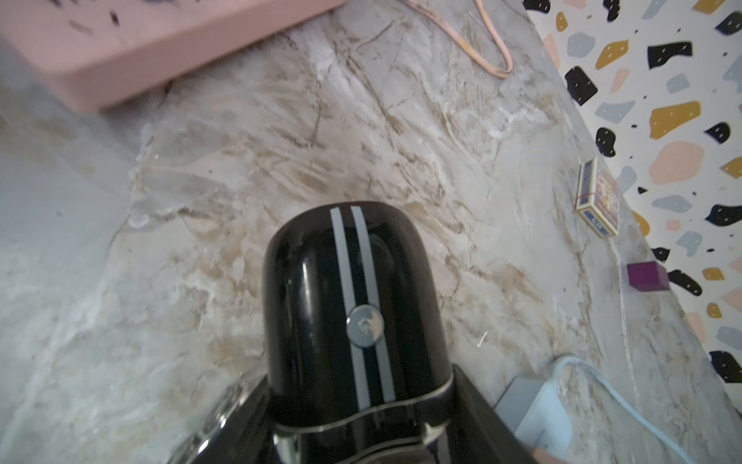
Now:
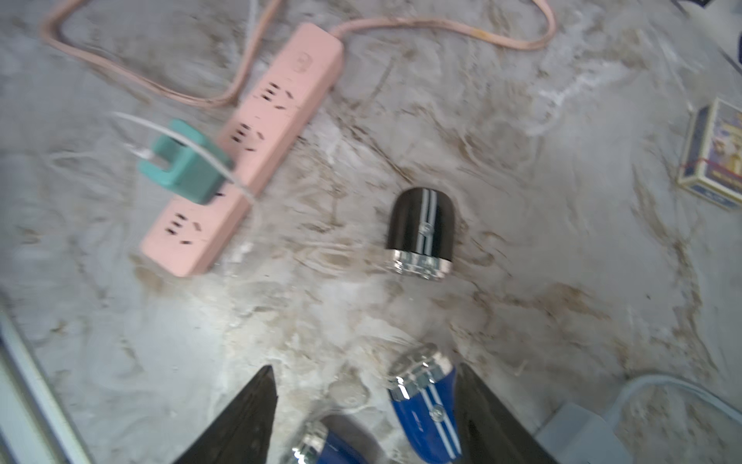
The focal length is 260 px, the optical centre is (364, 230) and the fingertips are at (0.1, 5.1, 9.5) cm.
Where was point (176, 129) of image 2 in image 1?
out of view
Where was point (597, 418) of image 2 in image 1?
[547, 386]
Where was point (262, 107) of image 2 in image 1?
out of view
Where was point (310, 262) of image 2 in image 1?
[277, 174]
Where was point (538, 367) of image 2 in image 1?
[495, 340]
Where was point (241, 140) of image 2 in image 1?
out of view
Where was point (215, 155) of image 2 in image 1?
out of view
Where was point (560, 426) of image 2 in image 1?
[515, 398]
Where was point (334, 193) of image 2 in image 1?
[318, 111]
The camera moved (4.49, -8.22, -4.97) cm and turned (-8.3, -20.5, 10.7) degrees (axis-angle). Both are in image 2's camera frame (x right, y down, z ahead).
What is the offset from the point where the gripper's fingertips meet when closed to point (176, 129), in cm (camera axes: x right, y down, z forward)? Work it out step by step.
Match in image 1: out of view, so can't triangulate
Depth ≈ 17.0 cm
Right of the camera ≈ -12.4 cm
Down from the camera ≈ -6.1 cm
Offset = (right, down, depth) - fingertips = (-12.4, -6.1, 17.0) - (0.1, 5.1, 9.5) = (-12.5, -11.2, 7.5) cm
If I closed now, would that point be between the fingertips? no
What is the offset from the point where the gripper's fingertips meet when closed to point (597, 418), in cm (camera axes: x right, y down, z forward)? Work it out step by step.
Match in image 1: (547, 386)
Lens distortion: small
Corrected for the turn = (547, 386) rotated by (8.3, 20.5, -10.7) degrees = (753, 336)
Shift in x = 753 - 597 = 156 px
Pixels from centre = 753 - 364 = 389 px
Depth = (focal length × move right - pixels from centre × move ahead) / shift = (260 × 4.49 - 389 × (-4.97)) / 156 = (1167.4 - (-1933.33)) / 156 = 3100.73 / 156 = 19.9 cm
Right of the camera ≈ 17.8 cm
Down from the camera ≈ 13.5 cm
Offset = (right, down, depth) - fingertips = (17.8, 13.5, 19.9) - (0.1, 5.1, 9.5) = (17.7, 8.4, 10.4) cm
If I closed now, would that point be between the fingertips? no
